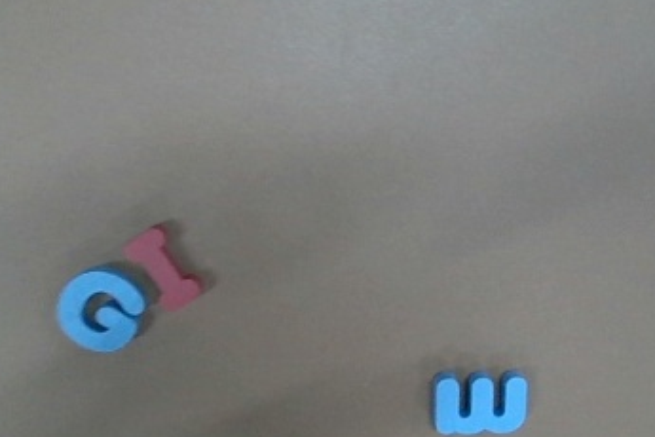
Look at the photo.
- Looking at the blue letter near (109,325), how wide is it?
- 3.3 cm
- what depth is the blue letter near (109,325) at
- 27.9 cm
